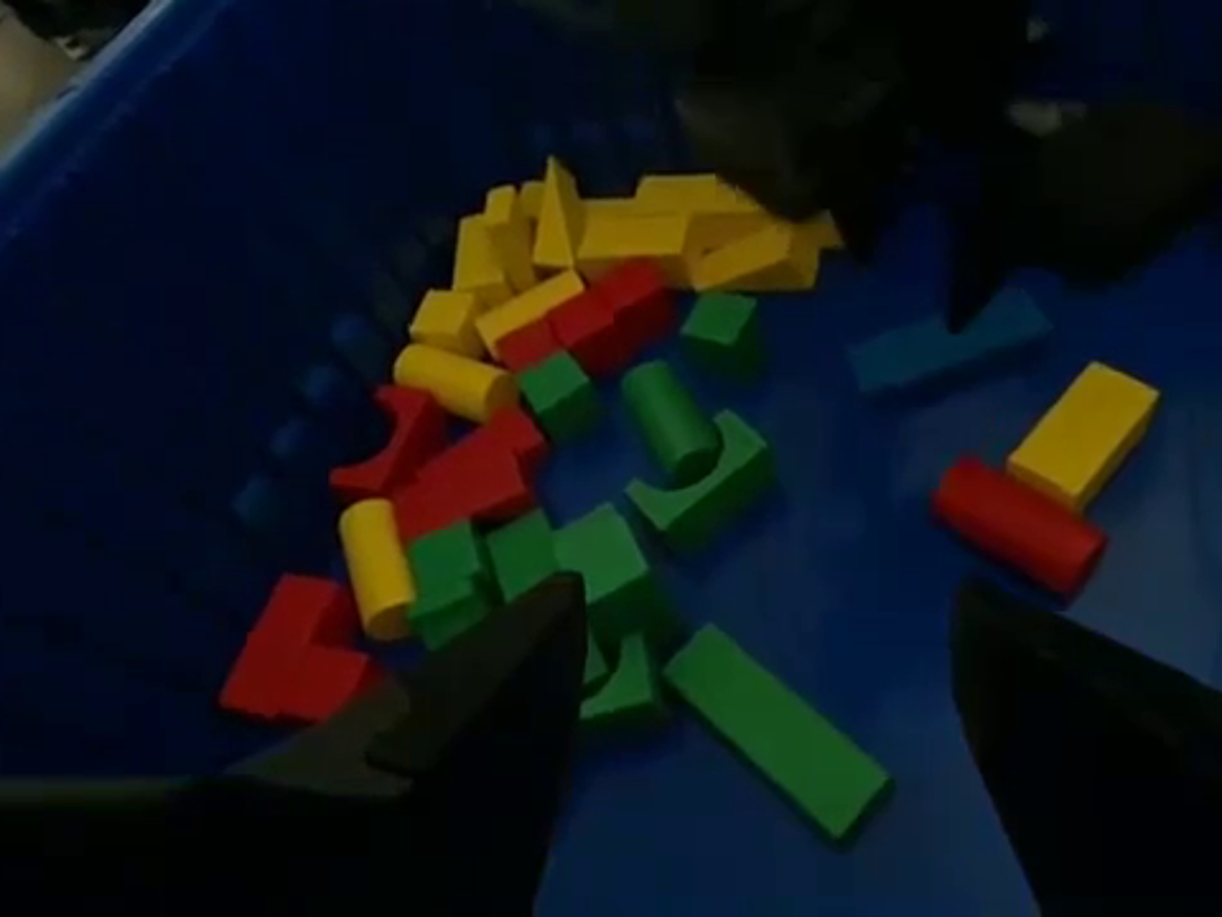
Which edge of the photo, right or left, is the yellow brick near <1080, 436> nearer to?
right
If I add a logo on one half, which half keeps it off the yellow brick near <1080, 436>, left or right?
left
